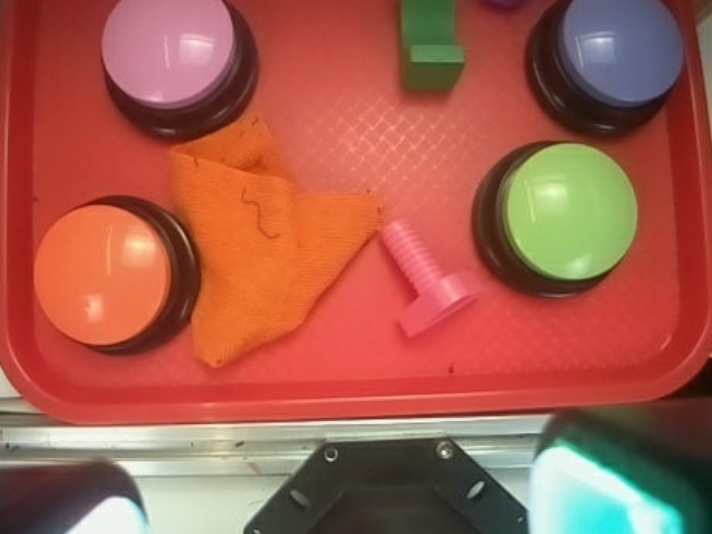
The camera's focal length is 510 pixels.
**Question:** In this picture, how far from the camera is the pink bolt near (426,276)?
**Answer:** 26.5 centimetres

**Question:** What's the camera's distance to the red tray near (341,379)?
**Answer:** 28.1 centimetres

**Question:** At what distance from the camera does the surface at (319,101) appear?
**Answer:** 29.6 centimetres

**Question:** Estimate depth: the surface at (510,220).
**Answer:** 26.5 centimetres

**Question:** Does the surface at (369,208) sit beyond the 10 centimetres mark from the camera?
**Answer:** Yes

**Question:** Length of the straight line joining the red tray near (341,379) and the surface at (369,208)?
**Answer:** 9.5 centimetres

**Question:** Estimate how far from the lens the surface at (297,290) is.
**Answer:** 25.9 centimetres

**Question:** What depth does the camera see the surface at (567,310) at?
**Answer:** 28.7 centimetres

